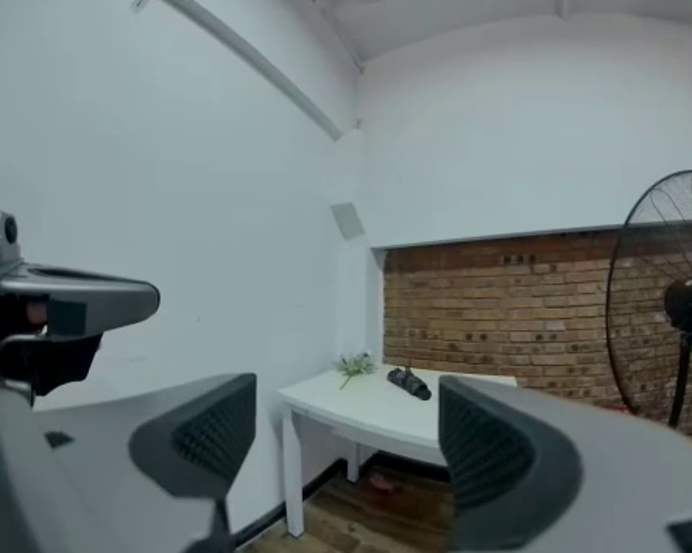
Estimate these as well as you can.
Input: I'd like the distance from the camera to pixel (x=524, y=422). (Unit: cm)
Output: 5 centimetres
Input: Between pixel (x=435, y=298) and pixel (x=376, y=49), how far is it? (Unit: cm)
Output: 208 centimetres
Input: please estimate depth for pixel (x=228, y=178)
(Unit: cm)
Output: 77 centimetres
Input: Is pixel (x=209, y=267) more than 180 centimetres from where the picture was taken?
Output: no
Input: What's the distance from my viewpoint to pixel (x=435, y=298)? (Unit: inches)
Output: 51 inches
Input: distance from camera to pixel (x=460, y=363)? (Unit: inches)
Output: 46 inches
